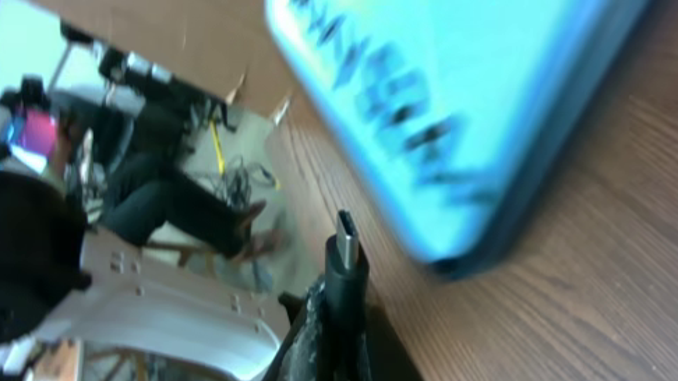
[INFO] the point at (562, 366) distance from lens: 0.385 m
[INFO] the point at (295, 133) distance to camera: 0.864 m
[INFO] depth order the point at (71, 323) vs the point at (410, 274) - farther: the point at (410, 274)
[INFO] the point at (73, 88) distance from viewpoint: 3.691 m
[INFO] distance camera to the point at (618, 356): 0.355 m
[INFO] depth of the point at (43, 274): 0.281 m
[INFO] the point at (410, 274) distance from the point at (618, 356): 0.235 m
